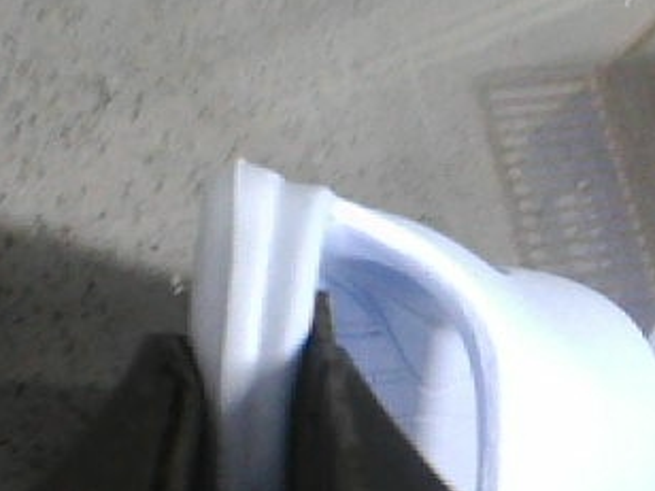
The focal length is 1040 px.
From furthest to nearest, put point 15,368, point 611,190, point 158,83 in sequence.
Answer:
1. point 611,190
2. point 158,83
3. point 15,368

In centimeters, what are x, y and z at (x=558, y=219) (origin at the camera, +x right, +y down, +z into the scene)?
(12.8, -1.5, 59.3)

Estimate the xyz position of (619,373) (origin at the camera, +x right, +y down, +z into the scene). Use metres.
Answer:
(0.052, 0.022, 0.193)

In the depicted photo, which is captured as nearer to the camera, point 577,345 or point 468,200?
point 577,345

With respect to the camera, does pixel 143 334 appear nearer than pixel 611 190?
Yes

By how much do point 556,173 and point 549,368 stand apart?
460 millimetres

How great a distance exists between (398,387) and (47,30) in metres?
0.132

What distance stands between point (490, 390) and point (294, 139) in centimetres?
19.6

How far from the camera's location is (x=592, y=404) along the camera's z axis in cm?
18.1

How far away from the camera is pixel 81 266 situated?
241mm

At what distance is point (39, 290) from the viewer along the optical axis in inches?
8.92

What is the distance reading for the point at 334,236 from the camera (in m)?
0.155

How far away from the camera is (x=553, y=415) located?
6.79 inches

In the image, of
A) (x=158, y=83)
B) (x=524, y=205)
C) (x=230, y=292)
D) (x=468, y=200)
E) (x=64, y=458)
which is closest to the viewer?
(x=64, y=458)

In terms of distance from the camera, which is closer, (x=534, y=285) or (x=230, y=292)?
(x=230, y=292)

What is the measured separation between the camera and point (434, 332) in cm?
18.3

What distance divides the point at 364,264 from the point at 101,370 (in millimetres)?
91

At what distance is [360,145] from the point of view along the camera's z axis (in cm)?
39.4

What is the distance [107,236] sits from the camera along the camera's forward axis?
0.251 m

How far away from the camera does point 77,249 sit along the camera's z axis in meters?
0.241

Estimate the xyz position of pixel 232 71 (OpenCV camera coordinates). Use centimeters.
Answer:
(-3.0, -5.5, 32.7)
